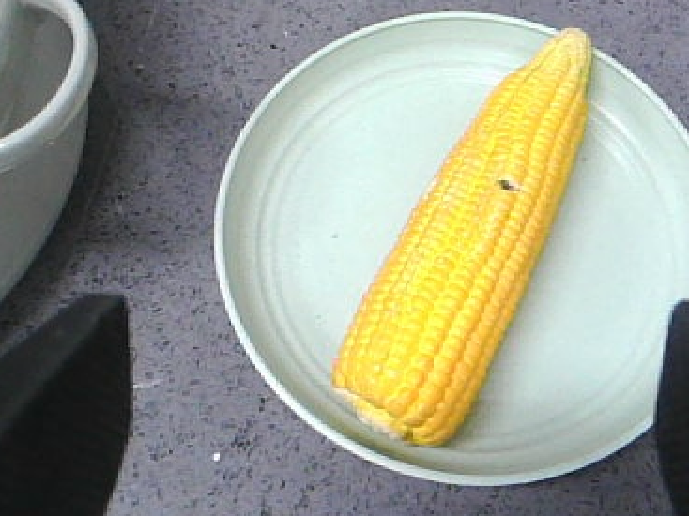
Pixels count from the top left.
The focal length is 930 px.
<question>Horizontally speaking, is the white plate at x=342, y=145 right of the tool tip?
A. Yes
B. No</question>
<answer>B</answer>
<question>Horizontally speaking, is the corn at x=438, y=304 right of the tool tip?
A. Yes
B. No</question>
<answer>A</answer>
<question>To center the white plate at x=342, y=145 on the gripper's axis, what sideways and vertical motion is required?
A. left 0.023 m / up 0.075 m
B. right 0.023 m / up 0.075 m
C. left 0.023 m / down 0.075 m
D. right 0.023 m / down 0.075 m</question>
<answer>C</answer>
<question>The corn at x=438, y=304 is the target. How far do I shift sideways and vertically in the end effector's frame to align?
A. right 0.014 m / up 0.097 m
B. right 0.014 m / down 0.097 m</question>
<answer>B</answer>
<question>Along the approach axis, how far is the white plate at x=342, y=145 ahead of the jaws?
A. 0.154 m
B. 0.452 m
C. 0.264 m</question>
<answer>C</answer>
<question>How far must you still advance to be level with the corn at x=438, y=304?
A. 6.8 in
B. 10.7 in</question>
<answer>A</answer>
